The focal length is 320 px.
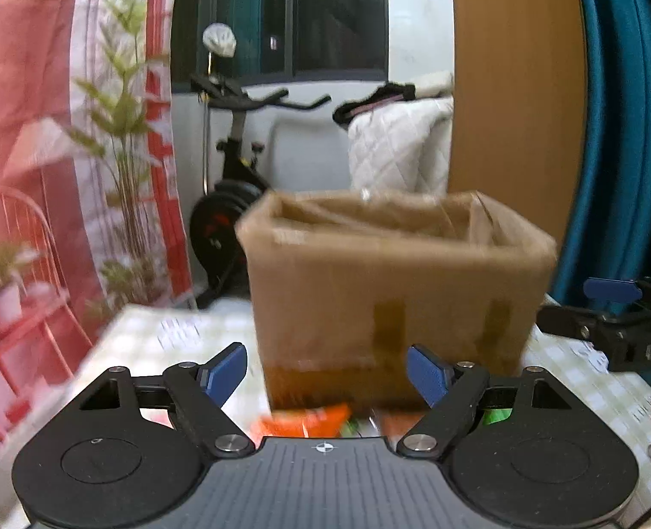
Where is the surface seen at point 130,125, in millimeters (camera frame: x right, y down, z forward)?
(-608, -437, 798)

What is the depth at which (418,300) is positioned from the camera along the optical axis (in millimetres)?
274

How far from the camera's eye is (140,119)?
82.5cm

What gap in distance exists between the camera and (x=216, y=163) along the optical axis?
5.169 feet

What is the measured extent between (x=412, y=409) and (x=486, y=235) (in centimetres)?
24.1

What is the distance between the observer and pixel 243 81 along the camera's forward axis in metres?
1.474

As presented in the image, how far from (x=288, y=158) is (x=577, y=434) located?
1543mm

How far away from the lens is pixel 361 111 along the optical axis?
980 mm

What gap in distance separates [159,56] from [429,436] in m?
1.194

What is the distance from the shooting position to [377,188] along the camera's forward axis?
2.821 feet

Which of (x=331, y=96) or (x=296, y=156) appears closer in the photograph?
(x=331, y=96)

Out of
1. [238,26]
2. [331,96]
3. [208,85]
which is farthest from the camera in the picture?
[238,26]

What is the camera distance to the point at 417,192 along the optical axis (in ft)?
2.852

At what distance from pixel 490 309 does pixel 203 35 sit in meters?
1.847

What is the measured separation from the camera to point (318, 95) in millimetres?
1282

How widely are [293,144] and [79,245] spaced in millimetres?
1033

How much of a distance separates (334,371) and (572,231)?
0.655 metres

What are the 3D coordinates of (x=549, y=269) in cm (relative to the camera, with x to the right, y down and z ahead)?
(22.4, 0.4, 26.5)

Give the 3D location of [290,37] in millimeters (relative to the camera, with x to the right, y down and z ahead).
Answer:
(-181, -1152, 1329)

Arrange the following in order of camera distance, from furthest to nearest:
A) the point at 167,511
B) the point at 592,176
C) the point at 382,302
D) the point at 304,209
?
the point at 592,176
the point at 304,209
the point at 382,302
the point at 167,511

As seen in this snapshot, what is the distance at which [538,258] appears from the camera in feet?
0.850

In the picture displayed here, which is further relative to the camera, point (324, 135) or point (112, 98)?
point (324, 135)

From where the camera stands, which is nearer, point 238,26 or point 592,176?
point 592,176
